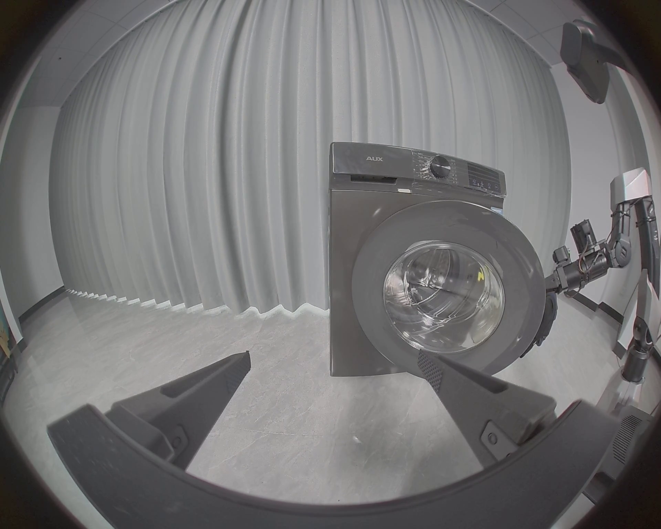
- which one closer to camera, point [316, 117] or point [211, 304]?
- Point [316, 117]
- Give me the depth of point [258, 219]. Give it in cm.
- About 96 cm
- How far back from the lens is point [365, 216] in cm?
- About 46 cm
